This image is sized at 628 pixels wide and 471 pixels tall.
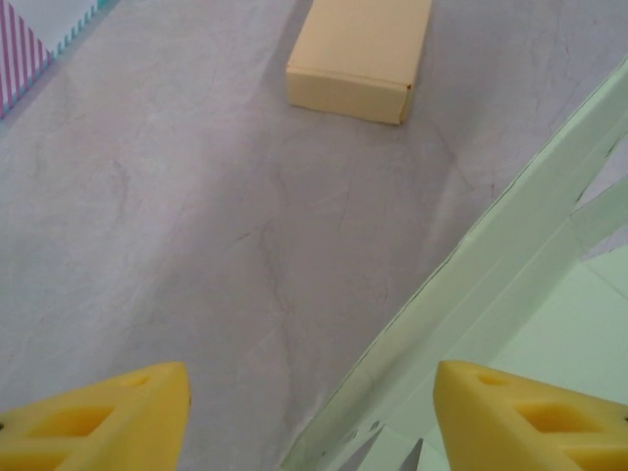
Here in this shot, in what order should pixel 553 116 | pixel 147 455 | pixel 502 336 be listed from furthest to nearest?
pixel 553 116 → pixel 502 336 → pixel 147 455

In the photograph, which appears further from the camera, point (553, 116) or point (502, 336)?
point (553, 116)

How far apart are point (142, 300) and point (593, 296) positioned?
1.042 ft

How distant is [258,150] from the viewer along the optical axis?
33.1 cm

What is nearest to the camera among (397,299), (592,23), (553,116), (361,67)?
(397,299)

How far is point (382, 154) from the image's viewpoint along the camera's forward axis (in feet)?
1.06

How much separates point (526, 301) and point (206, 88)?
0.32 m

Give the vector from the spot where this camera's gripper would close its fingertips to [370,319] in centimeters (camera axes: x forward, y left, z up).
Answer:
(17.7, -4.3, -2.3)

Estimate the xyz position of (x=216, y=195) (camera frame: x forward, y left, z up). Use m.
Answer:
(0.316, 0.075, 0.034)

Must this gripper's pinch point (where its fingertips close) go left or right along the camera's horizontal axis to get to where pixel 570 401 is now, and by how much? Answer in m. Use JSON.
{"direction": "right", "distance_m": 0.047}

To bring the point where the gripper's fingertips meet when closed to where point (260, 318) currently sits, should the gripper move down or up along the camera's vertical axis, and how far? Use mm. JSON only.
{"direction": "down", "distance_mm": 23}

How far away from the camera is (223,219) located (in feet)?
1.01

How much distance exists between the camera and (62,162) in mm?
337

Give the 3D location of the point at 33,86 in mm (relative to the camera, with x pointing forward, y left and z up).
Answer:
(381, 274, 150)

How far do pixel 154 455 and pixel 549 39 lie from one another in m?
0.46

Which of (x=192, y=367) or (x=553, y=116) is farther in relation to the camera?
(x=553, y=116)

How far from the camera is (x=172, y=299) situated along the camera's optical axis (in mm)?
282

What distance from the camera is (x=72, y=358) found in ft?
0.88

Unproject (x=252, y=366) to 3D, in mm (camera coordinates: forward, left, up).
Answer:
(261, 38, -88)

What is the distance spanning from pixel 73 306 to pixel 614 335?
0.38 metres

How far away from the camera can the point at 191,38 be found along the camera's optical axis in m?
0.39

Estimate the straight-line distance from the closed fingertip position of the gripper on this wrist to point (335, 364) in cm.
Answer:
17.5

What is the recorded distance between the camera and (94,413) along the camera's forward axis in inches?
2.78

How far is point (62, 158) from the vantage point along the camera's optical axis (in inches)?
13.31

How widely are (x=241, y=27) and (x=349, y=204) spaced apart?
232 millimetres

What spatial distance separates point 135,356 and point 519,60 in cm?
41.5

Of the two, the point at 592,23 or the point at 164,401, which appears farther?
the point at 592,23
